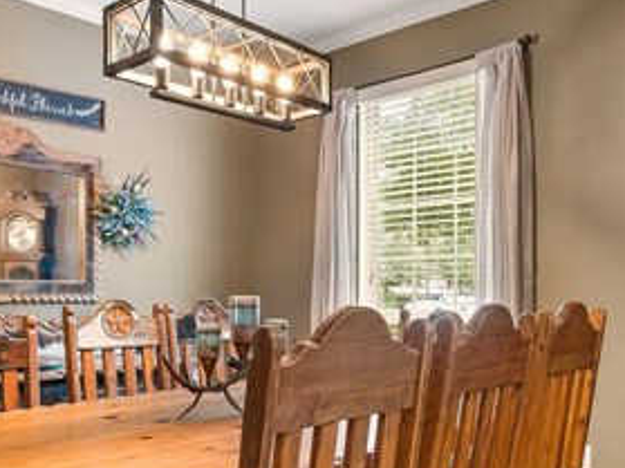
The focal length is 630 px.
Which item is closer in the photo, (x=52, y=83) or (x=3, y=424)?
(x=3, y=424)

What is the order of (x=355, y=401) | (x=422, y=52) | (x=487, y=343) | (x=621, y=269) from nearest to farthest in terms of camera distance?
(x=355, y=401) < (x=487, y=343) < (x=621, y=269) < (x=422, y=52)

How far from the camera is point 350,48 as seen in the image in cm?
435

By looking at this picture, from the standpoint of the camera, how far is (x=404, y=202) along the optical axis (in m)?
4.02

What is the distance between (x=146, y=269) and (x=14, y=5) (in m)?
1.64

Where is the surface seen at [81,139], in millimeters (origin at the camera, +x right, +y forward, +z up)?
(-1350, 3686, 536)

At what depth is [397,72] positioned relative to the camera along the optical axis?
4.06 m

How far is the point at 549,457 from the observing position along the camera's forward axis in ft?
6.28

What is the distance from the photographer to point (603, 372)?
3125 mm

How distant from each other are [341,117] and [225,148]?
0.88 metres

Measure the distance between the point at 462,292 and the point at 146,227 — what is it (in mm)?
1932

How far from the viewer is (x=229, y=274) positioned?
4488 millimetres

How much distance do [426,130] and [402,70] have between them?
0.42 metres

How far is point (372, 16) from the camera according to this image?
13.3ft

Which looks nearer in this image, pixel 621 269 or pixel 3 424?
pixel 3 424

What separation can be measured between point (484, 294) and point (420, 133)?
43.9 inches

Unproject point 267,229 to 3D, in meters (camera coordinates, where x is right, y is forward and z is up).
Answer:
(-0.34, 4.65, 0.02)

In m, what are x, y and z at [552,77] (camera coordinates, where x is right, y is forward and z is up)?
(1.22, 3.43, 0.79)

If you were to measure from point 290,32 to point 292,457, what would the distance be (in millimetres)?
3708

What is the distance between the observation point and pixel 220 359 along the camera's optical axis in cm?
201

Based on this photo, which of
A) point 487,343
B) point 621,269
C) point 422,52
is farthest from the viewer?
point 422,52

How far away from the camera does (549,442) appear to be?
1.90 meters

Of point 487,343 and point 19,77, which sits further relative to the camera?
point 19,77
